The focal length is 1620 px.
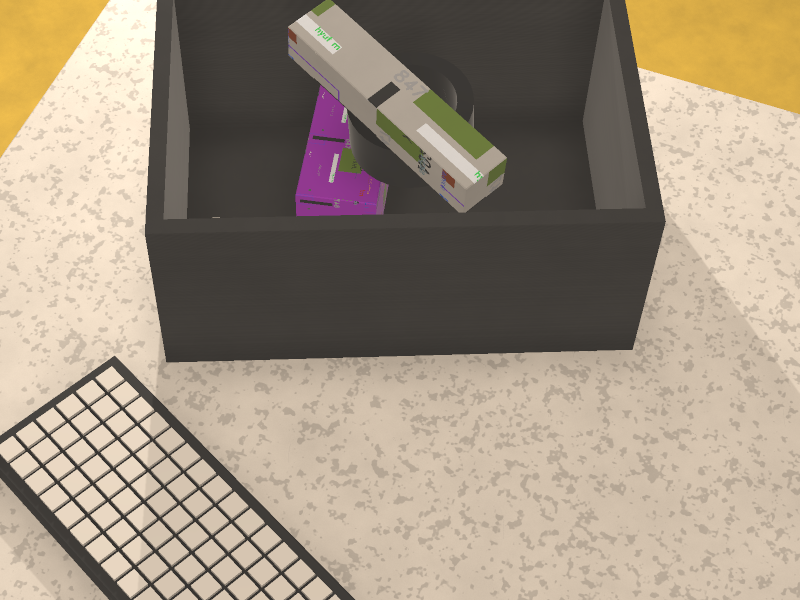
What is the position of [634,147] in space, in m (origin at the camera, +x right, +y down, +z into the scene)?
(0.178, -0.116, 1.231)

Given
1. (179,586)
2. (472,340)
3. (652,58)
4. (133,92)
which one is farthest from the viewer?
(652,58)

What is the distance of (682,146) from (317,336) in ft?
1.305

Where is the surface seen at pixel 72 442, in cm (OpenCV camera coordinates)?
(-25.2, 11.0, 124.4)

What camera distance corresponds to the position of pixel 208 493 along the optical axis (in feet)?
4.003

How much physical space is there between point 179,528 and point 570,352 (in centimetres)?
35.0

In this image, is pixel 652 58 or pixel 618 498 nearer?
pixel 618 498

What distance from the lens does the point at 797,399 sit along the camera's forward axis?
1.302 meters

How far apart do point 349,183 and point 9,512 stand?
374 millimetres

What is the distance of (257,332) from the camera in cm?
127.8

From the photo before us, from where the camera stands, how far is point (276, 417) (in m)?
1.280

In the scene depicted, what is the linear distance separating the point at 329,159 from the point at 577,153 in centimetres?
24.2

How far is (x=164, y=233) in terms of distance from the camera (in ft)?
3.836

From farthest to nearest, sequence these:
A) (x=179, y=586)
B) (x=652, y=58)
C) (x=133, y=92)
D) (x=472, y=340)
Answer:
(x=652, y=58)
(x=133, y=92)
(x=472, y=340)
(x=179, y=586)

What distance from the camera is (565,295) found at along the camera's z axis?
125.8 centimetres

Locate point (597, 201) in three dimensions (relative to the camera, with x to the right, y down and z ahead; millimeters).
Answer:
(171, -85, 1399)

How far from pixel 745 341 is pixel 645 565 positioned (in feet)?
0.746

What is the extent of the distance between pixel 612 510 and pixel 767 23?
66.94 inches

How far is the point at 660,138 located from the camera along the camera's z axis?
1.460 m

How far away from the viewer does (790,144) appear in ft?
4.788

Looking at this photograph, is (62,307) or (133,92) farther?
(133,92)

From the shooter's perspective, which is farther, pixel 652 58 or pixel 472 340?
pixel 652 58

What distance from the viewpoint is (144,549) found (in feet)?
3.910
